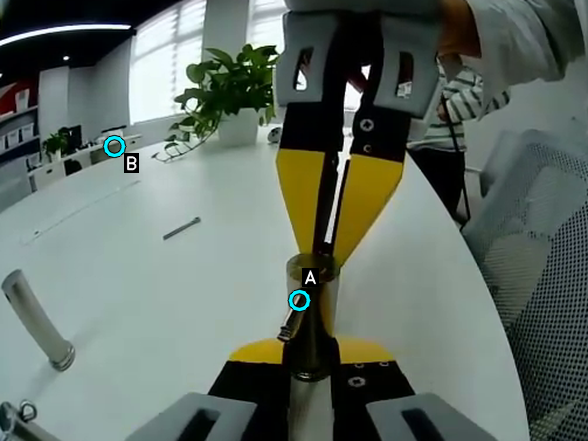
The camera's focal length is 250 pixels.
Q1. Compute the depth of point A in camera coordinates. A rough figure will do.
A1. 9 cm

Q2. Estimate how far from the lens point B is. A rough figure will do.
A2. 250 cm

